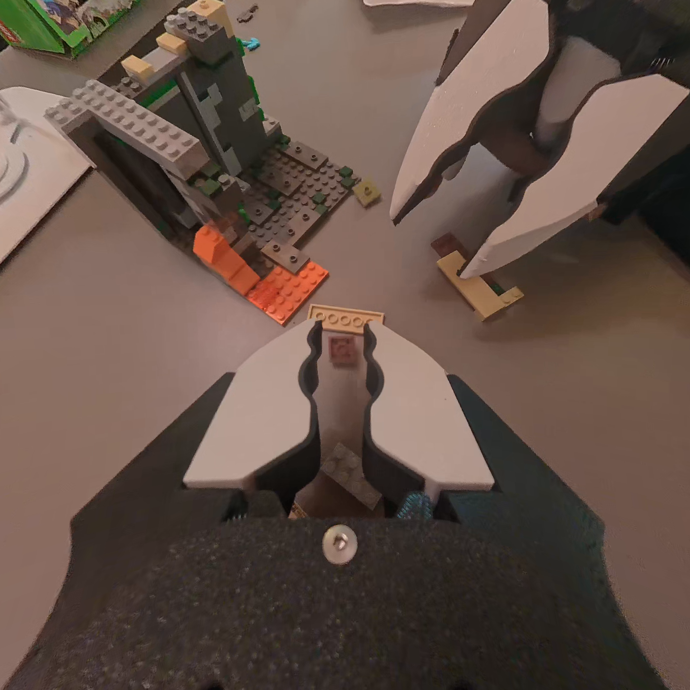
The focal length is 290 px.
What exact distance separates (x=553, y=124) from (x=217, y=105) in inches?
7.74

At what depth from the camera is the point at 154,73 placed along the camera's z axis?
0.15 m

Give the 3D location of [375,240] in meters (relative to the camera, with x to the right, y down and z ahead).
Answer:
(0.022, -0.075, 0.206)

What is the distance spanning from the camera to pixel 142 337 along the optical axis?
191mm

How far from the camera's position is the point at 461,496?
0.06 metres

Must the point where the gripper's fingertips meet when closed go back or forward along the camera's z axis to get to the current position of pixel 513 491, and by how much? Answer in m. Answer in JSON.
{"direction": "back", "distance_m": 0.082}

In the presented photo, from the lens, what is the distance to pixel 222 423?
75 millimetres

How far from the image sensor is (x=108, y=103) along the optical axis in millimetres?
141

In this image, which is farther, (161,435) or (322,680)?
(161,435)

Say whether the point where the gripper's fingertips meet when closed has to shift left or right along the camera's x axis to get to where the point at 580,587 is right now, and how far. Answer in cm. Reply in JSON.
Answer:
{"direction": "right", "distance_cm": 4.0}

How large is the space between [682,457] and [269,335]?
9.19 inches

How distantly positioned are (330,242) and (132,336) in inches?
5.84

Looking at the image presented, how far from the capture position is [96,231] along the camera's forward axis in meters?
0.22

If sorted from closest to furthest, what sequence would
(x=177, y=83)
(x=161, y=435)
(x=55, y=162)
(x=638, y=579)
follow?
(x=161, y=435)
(x=638, y=579)
(x=177, y=83)
(x=55, y=162)

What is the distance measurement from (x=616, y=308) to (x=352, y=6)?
0.40 metres

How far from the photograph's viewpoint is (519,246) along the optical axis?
5.05 inches

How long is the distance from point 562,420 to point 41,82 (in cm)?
54.8

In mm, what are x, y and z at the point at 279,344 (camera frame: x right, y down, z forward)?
(-24, 0, 107)

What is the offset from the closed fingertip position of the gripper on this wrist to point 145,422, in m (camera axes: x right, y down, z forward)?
(-0.117, 0.055, 0.028)

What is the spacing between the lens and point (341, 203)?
22.0cm

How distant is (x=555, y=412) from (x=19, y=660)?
0.29 m

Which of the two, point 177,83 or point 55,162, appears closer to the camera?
point 177,83

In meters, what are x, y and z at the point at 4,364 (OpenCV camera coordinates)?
(-0.223, 0.013, 0.190)

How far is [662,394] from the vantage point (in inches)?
6.27

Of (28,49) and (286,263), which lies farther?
(28,49)

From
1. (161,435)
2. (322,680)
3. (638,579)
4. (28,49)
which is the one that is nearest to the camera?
(322,680)

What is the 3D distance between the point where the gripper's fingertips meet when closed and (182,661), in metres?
0.12
